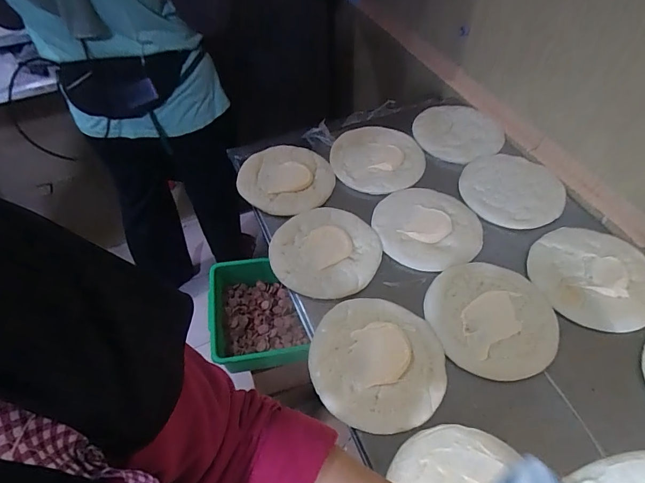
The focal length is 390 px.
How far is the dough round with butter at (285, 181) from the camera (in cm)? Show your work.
Endpoints: (236, 181), (336, 181)
Physical span ≈ 21.4 cm
Span in the image = 336 - 236 = 100 px
Depth = focal length × physical span / span in the image = 390 × 21.4 / 100 = 83.5 cm
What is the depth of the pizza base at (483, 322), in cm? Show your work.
Endpoints: (425, 320), (558, 320)
Physical span ≈ 21.2 cm
Span in the image = 558 - 425 = 133 px
Depth = focal length × physical span / span in the image = 390 × 21.2 / 133 = 62.2 cm
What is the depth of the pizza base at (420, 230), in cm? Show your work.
Endpoints: (371, 225), (482, 226)
Physical span ≈ 21.1 cm
Span in the image = √((482 - 371)² + (226 - 225)²) = 111 px
Depth = focal length × physical span / span in the image = 390 × 21.1 / 111 = 74.1 cm
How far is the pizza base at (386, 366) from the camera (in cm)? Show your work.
Endpoints: (307, 366), (446, 367)
Physical span ≈ 20.5 cm
Span in the image = √((446 - 307)² + (367 - 366)²) = 139 px
Depth = focal length × physical span / span in the image = 390 × 20.5 / 139 = 57.5 cm
